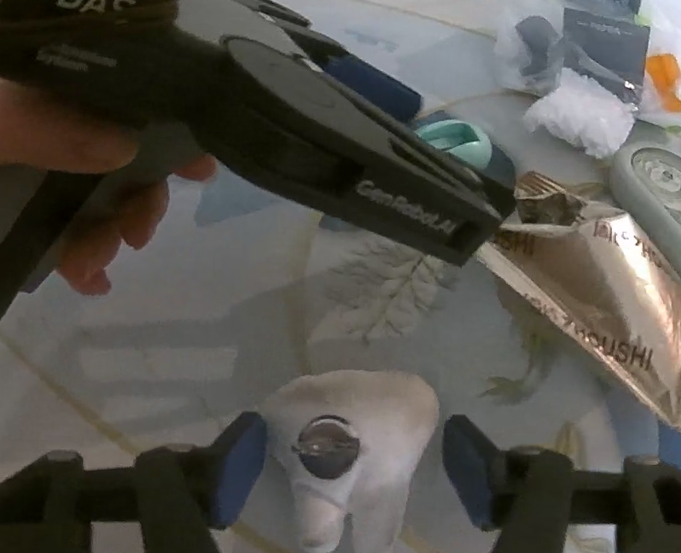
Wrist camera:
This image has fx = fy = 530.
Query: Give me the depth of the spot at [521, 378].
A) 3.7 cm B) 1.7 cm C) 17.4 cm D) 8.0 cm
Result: C
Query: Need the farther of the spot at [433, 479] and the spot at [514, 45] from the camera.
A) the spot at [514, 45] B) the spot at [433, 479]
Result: A
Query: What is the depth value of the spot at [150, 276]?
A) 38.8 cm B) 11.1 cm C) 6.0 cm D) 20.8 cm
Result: D
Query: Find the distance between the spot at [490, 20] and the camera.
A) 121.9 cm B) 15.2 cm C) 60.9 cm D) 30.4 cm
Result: D
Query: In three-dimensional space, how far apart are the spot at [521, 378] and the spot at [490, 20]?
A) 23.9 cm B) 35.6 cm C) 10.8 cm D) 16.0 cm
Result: A
